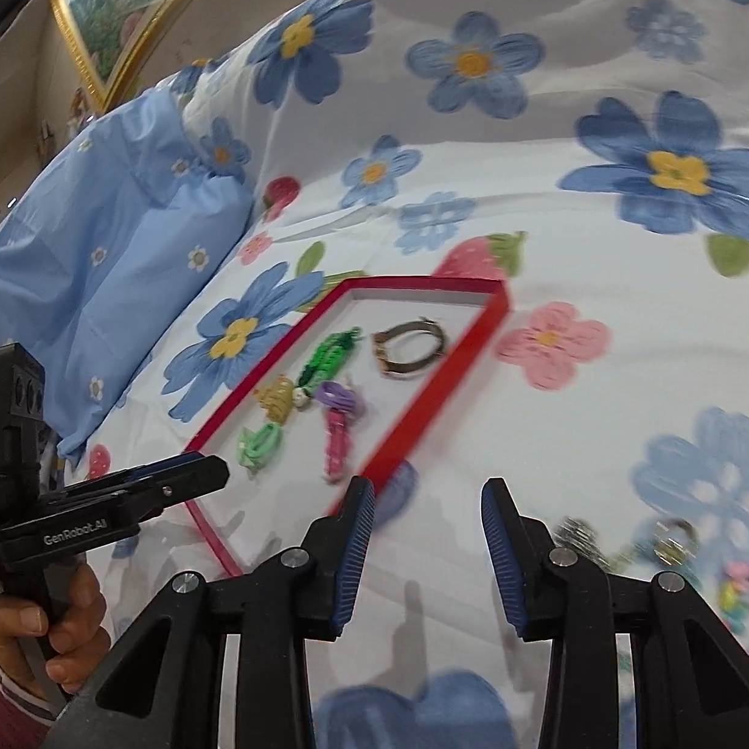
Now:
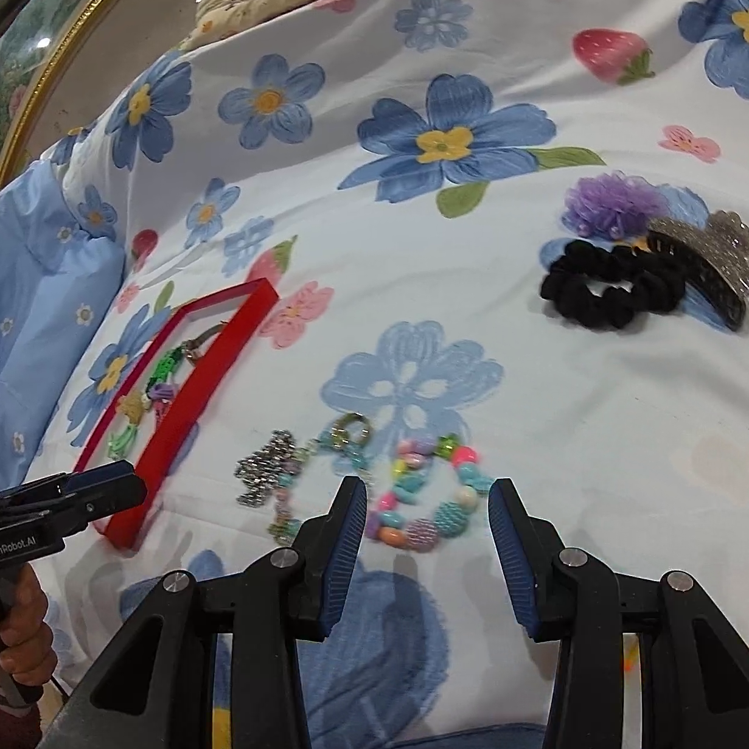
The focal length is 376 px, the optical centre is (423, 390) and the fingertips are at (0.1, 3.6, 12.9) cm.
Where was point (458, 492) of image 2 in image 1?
out of view
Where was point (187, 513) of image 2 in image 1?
[433, 614]
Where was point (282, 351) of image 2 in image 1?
[544, 393]
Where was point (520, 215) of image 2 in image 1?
out of view
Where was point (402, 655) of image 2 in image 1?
out of view
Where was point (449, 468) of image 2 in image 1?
out of view
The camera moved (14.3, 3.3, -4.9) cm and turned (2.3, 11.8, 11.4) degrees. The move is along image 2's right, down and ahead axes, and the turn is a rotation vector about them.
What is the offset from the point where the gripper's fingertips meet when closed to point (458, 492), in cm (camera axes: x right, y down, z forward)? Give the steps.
Match in image 1: out of view, so can't triangulate
Depth by eye ≈ 16.0 cm
Right of the camera ≈ 1.6 cm
Down from the camera ≈ 4.5 cm
Offset = (right, down, depth) - fingertips = (1.6, 4.5, 16.0) - (0.1, 3.6, 12.9) = (1.5, 0.9, 3.1) cm
Would closing now pinch that exact spot? no
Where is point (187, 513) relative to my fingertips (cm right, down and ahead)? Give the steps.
Match in image 1: (433, 614)
Lens distortion: too large to triangulate
Depth by eye ≈ 20.8 cm
Right of the camera ≈ -16.0 cm
Down from the camera ≈ 8.3 cm
Offset = (right, down, depth) - fingertips = (-16.0, 8.3, 20.8) - (0.1, 3.6, 12.9) = (-16.1, 4.7, 7.9) cm
Would closing now pinch that exact spot? no
